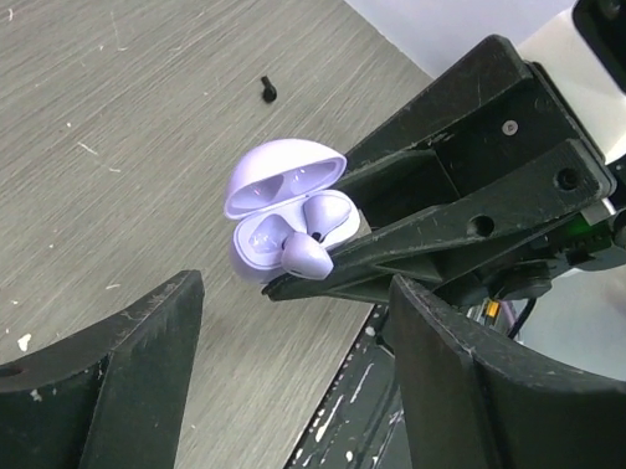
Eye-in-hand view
farther target (the surface at (102, 113), the surface at (204, 419)): surface at (102, 113)
estimated depth of the surface at (288, 111) (inches): 19.0
spatial distance the surface at (124, 266) to the surface at (420, 27) (inches): 19.5
which nearer the surface at (333, 97) vs the surface at (420, 27): surface at (333, 97)
the surface at (203, 372) distance from lens (inches): 13.7
real distance the surface at (333, 97) to the surface at (102, 113) (inches): 9.3
the surface at (124, 266) depth estimate (inches): 13.9
Euclidean distance the surface at (288, 111) to the surface at (204, 419) (inches): 11.7
